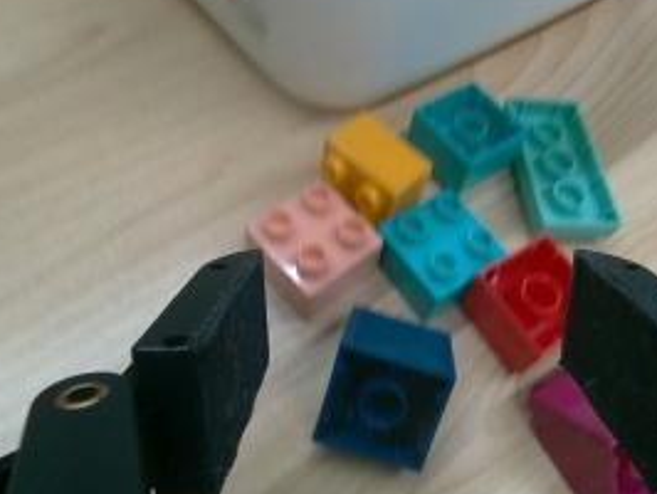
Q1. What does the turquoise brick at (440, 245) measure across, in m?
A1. Looks like 0.03 m.

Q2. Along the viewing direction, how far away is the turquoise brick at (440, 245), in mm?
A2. Close to 174 mm.

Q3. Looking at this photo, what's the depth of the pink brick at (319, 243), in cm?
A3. It's 17 cm away.

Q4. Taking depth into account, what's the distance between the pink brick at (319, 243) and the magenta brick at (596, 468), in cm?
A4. 10 cm or so.

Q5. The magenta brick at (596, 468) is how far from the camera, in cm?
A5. It's roughly 15 cm from the lens.

